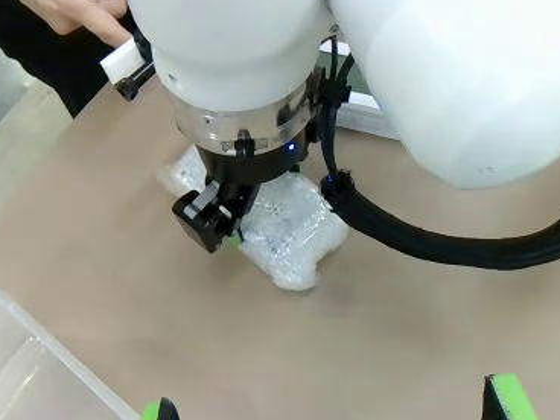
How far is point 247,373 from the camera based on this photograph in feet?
1.520

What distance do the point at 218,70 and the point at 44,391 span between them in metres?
0.392

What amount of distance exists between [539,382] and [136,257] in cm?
38.9

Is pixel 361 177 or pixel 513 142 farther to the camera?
pixel 361 177

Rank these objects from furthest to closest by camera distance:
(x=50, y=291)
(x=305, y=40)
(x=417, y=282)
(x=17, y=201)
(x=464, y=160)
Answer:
(x=17, y=201) → (x=50, y=291) → (x=417, y=282) → (x=305, y=40) → (x=464, y=160)

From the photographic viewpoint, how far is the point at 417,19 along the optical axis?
0.180 meters

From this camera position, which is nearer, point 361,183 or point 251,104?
point 251,104

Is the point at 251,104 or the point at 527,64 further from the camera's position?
the point at 251,104

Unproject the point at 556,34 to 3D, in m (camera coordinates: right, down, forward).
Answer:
(0.092, -0.061, 0.163)

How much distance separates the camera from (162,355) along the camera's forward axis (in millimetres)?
478

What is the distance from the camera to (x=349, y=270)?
1.596ft

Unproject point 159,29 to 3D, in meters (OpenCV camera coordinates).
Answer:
(-0.051, -0.077, 0.222)

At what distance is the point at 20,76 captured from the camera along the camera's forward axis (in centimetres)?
182.2

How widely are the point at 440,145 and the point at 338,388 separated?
31.2cm

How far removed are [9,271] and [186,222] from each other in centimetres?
27.4

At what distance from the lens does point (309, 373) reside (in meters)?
0.457

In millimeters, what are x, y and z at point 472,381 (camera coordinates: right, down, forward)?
(165, 145, 436)

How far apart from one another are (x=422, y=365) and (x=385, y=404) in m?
0.045

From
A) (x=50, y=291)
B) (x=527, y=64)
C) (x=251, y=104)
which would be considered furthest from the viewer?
(x=50, y=291)

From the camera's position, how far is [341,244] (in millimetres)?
496

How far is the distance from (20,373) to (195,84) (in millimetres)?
386

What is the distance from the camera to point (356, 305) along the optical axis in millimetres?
474

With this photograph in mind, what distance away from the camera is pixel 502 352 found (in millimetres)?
441
